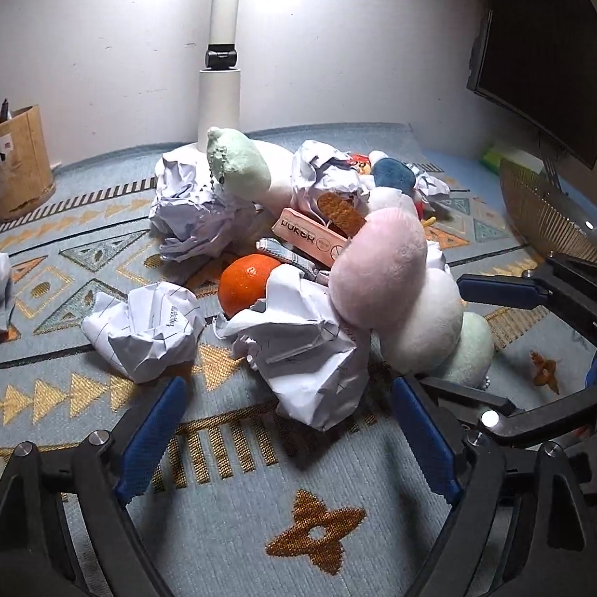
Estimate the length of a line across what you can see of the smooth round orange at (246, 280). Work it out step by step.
Real size ≈ 3.4 cm
Edge pixels: (218, 299), (278, 261)
Apparent size = √((278 − 218)² + (299 − 261)²) = 71 px
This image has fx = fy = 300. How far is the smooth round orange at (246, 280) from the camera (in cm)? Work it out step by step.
Depth = focal length × real size / apparent size = 300 × 3.4 / 71 = 14.4 cm
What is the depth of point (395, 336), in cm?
11.9
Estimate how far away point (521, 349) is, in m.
0.172
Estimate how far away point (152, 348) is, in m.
0.108
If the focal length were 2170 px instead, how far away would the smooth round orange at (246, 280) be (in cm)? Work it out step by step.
Depth = focal length × real size / apparent size = 2170 × 3.4 / 71 = 103.9 cm
